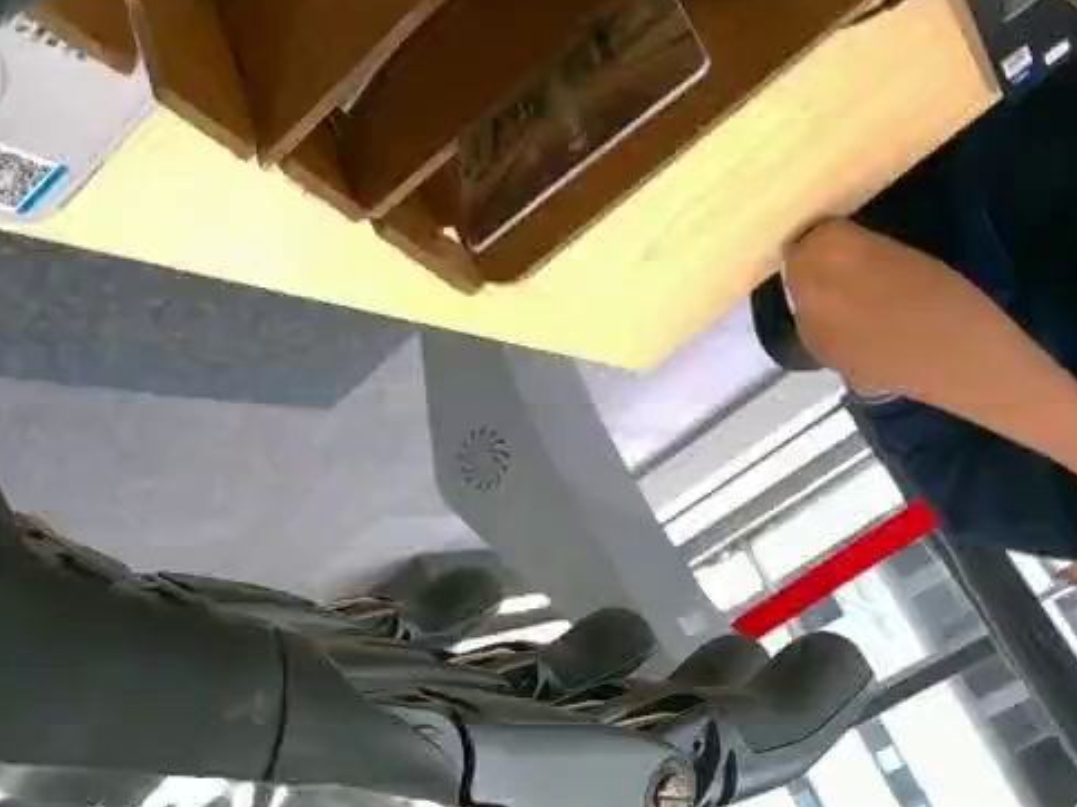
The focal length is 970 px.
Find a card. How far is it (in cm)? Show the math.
Position in the image: (576, 110)
Endpoints: (455, 196), (687, 15)
Span in pixels = √((687 − 455)² + (196 − 15)²) = 294 px
Physical span ≈ 5.8 cm
Distance = focal length × physical span / span in pixels = 970 × 5.8 / 294 = 19.1 cm
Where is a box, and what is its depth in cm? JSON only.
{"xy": [331, 45], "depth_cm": 19.6}
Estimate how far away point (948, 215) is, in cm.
64.5
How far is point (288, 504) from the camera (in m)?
2.637
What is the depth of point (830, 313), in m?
0.615
